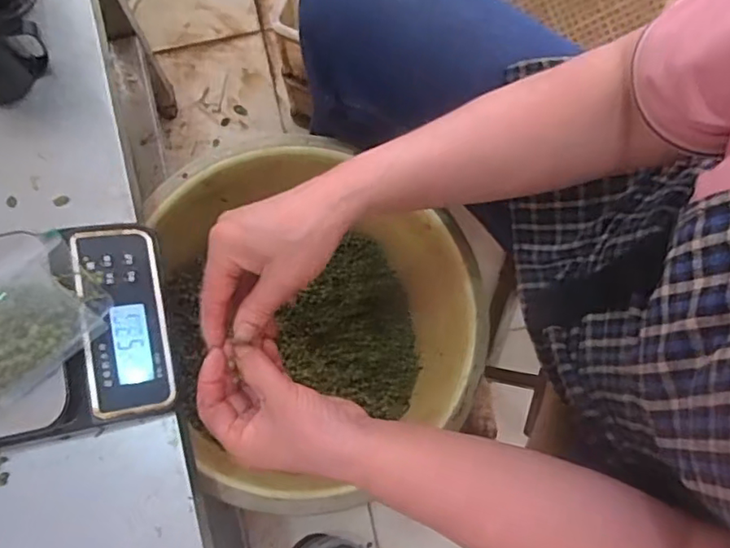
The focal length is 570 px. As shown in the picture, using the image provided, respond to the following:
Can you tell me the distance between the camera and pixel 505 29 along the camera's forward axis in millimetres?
472

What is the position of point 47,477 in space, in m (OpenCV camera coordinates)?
(-0.248, 0.159, 0.428)

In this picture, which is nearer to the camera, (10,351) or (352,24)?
(10,351)

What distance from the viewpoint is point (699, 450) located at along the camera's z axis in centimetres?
25.7

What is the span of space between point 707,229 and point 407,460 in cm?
20.8

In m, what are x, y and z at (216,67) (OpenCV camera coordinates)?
(-0.261, -0.358, 1.024)

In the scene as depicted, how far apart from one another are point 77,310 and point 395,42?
31.1 cm

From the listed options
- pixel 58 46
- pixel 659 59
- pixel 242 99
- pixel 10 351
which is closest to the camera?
pixel 659 59

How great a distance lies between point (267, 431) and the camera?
376 mm

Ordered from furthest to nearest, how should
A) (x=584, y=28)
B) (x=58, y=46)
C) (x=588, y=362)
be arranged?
(x=584, y=28) > (x=58, y=46) > (x=588, y=362)

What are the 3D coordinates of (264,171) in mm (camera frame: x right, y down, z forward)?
(-109, -108, 619)

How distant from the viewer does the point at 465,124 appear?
14.85 inches

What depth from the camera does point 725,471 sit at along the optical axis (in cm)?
23.2

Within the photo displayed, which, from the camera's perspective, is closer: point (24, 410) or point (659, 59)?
point (659, 59)

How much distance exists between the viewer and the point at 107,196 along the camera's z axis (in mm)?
477

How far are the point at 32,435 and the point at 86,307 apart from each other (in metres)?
0.101

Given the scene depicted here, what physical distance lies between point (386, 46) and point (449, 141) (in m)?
0.132

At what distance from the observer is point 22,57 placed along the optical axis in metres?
0.490

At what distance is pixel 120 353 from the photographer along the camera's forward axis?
1.391 ft

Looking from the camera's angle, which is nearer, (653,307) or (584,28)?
(653,307)

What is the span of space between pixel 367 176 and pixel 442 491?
203 millimetres

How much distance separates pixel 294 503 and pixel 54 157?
37.1 cm

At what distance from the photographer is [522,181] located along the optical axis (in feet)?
1.324
